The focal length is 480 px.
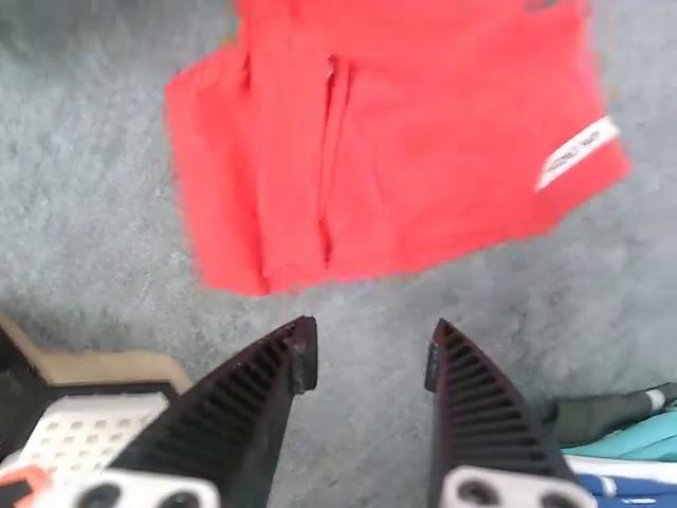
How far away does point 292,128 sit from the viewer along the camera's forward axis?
0.230 meters

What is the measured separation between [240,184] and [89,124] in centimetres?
7.1

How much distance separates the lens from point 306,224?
9.40 inches

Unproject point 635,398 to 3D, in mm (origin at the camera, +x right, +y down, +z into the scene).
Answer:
(177, 89, 295)

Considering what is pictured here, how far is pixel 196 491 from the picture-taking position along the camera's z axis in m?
0.071

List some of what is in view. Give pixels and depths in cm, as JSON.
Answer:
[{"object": "long white tag", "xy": [577, 153], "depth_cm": 22.0}]

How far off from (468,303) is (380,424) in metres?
0.087

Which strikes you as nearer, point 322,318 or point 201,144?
point 201,144

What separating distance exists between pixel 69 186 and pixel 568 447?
0.299 m

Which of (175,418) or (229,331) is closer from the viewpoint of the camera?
(175,418)

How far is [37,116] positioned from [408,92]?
170 millimetres

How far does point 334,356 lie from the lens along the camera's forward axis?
264 mm

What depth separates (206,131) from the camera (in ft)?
0.738

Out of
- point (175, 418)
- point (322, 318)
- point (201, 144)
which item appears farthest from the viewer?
point (322, 318)

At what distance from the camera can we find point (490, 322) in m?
0.274

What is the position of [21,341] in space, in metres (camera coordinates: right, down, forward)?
(-0.162, 0.043, 0.237)

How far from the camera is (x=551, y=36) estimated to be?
0.228 m

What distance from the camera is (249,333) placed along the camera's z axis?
254 millimetres
